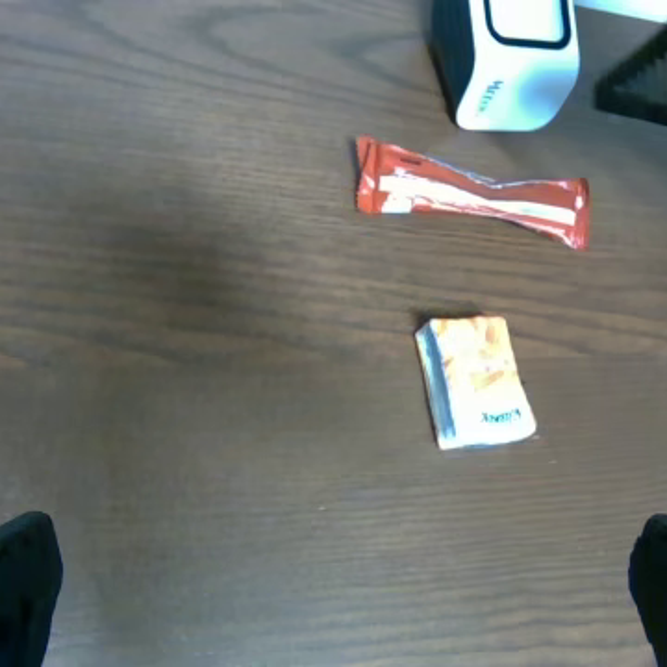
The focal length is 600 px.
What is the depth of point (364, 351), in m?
0.36
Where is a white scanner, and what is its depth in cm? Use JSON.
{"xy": [503, 39], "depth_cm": 40.3}
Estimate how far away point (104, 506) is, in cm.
29.0
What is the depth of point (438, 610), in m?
0.32
